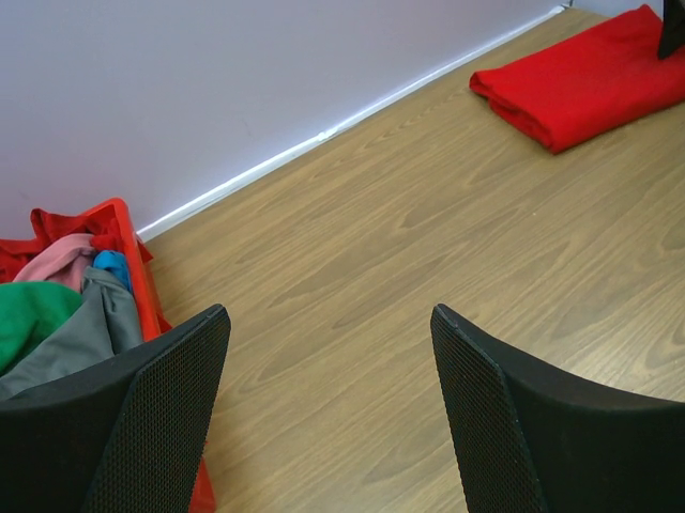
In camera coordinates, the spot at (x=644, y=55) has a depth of 586 mm.
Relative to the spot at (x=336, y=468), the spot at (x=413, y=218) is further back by 162 mm.
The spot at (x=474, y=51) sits 741 mm from the camera.
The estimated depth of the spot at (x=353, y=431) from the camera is 384 mm.
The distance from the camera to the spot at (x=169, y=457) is 101 mm.
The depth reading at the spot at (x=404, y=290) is 466 mm.
